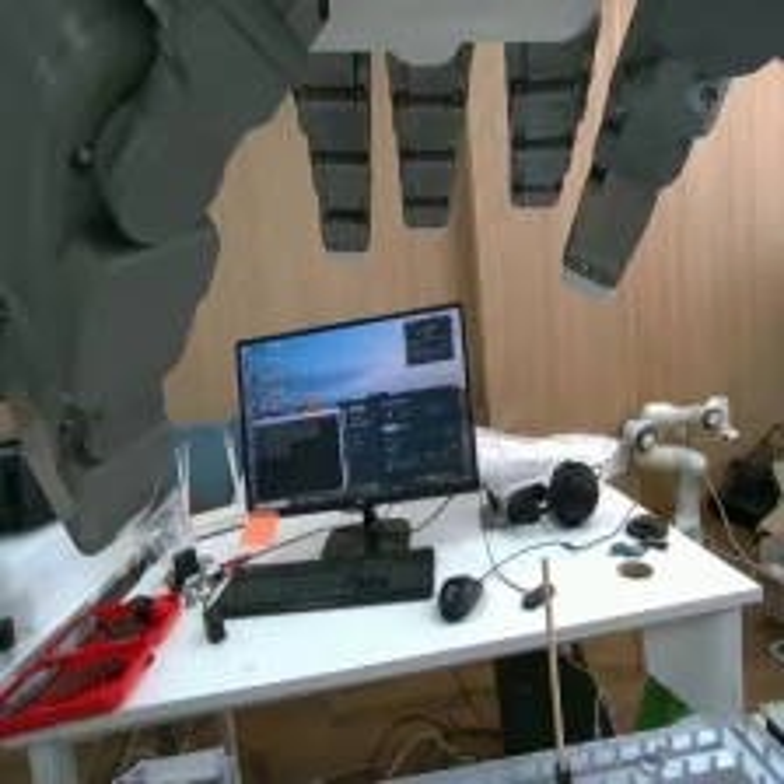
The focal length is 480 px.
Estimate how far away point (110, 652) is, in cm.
82.6
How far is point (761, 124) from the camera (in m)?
2.742
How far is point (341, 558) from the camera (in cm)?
104.6
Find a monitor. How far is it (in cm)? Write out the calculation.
Location: (369, 414)
Opposite edges: (242, 443), (472, 422)
Apparent size = √((472 − 242)² + (443 − 422)²) = 231 px
Real size ≈ 54.1 cm
Distance = focal length × real size / apparent size = 480 × 54.1 / 231 = 112.4 cm
